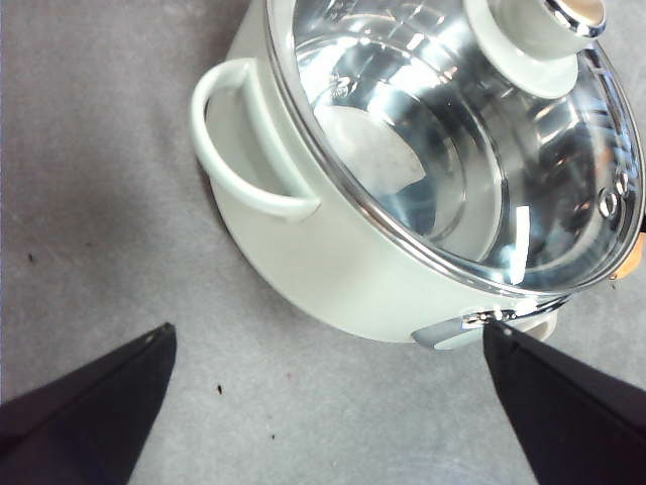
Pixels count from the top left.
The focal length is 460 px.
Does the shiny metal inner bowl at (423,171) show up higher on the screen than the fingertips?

Yes

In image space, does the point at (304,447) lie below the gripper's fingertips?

Yes

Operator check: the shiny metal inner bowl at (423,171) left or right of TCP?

Right

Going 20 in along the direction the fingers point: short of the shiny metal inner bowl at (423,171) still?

No

